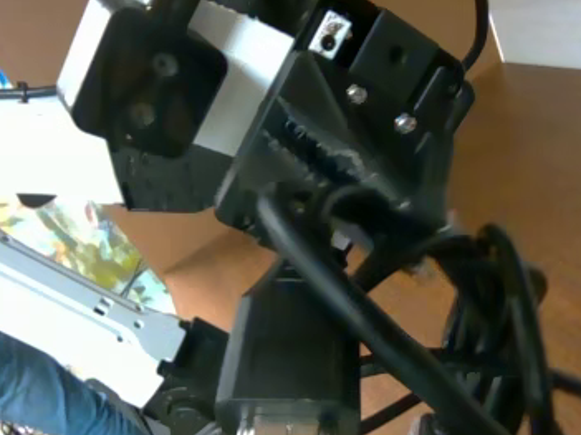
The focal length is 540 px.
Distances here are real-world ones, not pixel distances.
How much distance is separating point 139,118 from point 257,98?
47mm

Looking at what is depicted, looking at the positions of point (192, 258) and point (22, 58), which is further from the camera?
point (192, 258)

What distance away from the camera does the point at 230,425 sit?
93 mm

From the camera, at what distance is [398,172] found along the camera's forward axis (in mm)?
152

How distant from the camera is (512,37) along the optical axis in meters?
1.030

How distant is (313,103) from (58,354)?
1.122 feet

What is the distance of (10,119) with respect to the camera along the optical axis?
32.3cm

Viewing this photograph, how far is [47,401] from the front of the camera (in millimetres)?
1142

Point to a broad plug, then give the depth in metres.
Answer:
(283, 430), 0.090 metres

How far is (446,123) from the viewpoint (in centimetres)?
20.4

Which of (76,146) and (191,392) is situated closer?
(76,146)

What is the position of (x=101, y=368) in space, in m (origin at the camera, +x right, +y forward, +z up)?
(-0.144, 0.425, -0.117)

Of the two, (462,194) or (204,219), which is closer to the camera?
(462,194)

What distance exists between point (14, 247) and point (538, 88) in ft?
2.796

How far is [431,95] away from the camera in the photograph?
0.202 m

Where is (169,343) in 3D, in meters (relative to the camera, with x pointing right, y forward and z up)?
(-0.094, 0.429, -0.099)

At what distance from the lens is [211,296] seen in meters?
0.847

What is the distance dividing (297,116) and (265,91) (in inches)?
1.60
